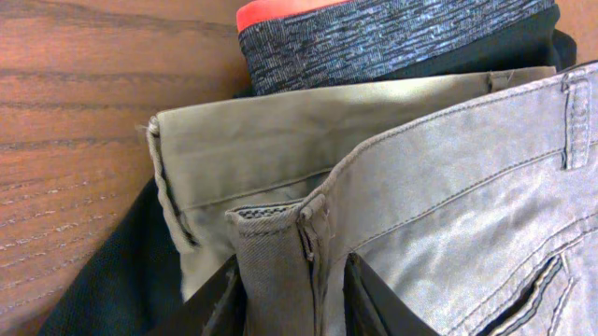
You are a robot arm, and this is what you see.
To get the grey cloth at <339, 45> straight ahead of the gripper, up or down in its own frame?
Go up.
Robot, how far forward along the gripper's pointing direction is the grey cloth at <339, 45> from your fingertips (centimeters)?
About 6.9 centimeters, forward only.
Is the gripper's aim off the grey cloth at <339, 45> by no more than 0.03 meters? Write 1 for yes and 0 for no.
0
